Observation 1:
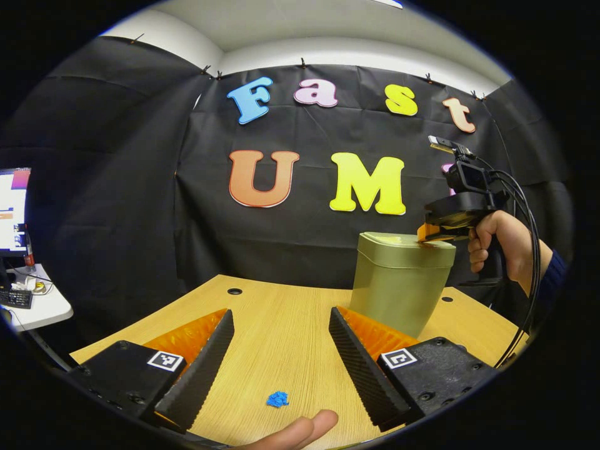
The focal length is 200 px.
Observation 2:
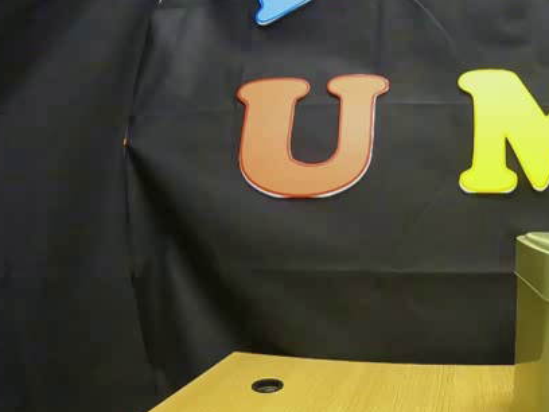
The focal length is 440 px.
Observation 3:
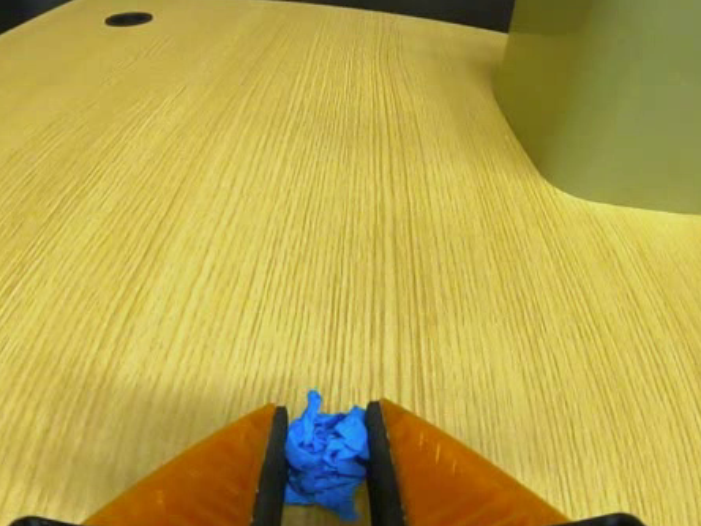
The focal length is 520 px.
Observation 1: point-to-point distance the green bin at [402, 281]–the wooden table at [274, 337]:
11.5 inches.
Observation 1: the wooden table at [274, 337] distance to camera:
14.4 inches.
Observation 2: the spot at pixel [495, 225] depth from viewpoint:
26.4 inches.
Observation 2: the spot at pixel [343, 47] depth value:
31.3 inches.
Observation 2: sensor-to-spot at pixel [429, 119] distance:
28.9 inches.
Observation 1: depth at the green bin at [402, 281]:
11.9 inches.
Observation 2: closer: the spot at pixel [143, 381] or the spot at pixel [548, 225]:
The spot at pixel [548, 225].
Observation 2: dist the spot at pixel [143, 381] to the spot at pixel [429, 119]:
31.6 inches.
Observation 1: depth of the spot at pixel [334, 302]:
22.7 inches.
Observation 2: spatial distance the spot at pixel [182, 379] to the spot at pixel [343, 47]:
31.5 inches.
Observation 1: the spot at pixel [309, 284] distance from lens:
29.6 inches.
